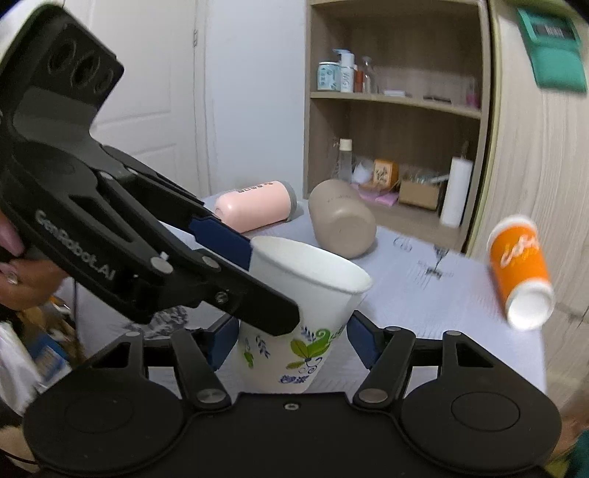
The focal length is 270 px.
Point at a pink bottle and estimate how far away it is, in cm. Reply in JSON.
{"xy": [256, 206], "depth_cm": 36.8}
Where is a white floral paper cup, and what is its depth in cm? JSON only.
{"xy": [326, 284], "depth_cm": 10.2}
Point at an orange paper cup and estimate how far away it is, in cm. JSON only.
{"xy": [526, 292], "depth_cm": 19.4}
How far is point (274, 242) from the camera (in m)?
0.154
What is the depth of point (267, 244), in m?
0.153
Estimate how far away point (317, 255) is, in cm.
15.9
